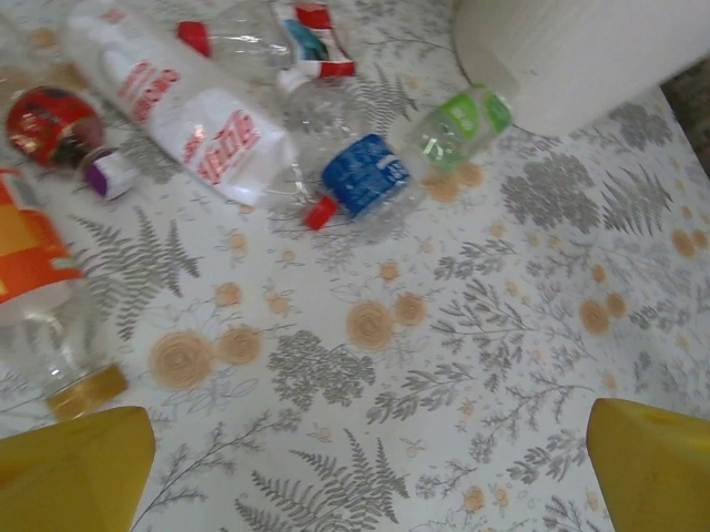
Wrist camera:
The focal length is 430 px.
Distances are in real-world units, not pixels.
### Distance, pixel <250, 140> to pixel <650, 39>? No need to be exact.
35 centimetres.

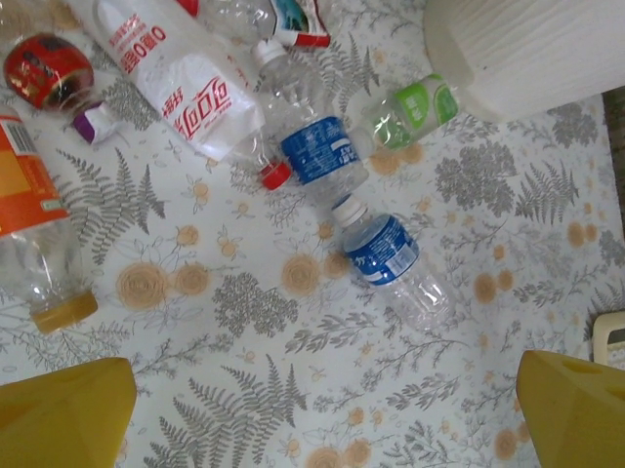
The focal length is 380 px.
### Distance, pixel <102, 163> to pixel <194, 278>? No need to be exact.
13 centimetres.

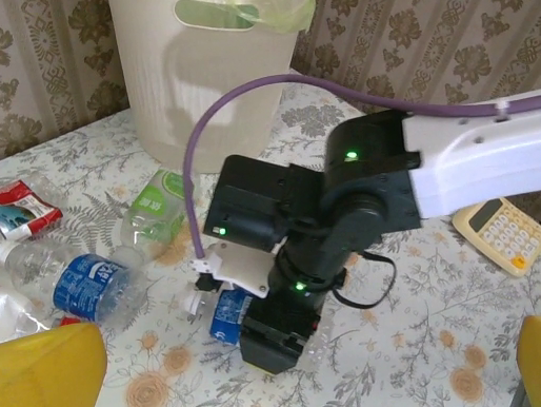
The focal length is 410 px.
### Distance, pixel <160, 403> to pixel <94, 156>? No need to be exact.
37 centimetres.

